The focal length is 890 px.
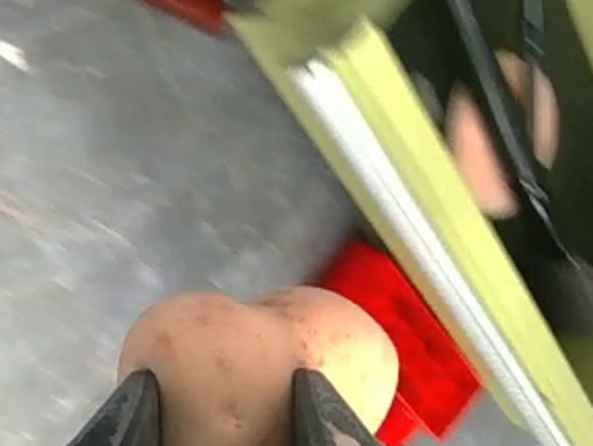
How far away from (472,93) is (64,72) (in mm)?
142

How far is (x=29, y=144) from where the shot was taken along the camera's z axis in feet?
0.823

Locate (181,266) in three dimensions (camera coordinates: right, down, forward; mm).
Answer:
(-39, 15, 296)

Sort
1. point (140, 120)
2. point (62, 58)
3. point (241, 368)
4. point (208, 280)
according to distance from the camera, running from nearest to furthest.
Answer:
point (241, 368)
point (62, 58)
point (140, 120)
point (208, 280)

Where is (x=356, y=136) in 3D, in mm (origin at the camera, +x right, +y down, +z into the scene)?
(15, -22, 231)

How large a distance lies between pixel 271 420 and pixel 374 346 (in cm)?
2.8

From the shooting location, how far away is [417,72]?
1.031ft

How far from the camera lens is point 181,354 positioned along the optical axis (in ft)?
0.438

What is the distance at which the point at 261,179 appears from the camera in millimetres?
310

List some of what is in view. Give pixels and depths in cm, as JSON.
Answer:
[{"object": "round peach puff", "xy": [249, 397], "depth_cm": 13.2}]

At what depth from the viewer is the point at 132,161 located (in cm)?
27.4

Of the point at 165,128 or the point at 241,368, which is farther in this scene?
the point at 165,128

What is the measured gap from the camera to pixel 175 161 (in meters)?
0.285

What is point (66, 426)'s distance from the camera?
0.279 meters

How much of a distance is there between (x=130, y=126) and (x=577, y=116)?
204 millimetres

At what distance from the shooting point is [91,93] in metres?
0.260

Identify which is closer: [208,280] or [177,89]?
[177,89]

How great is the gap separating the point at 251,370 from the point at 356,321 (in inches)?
1.06
